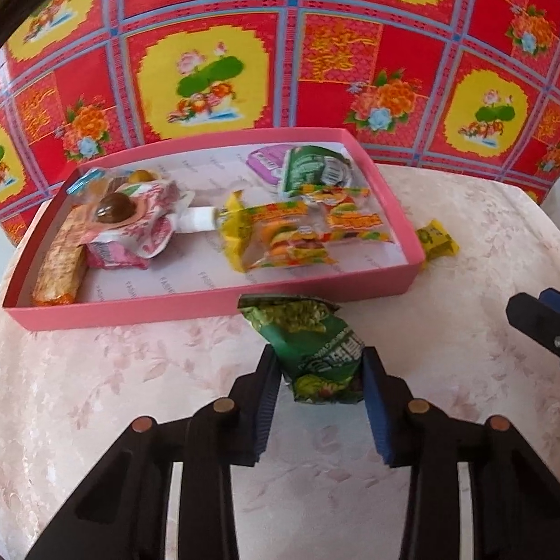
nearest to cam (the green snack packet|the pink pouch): The green snack packet
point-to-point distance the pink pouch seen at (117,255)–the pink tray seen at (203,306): 74 mm
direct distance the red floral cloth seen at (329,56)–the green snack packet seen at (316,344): 223 mm
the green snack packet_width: 32 mm
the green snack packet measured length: 54 mm
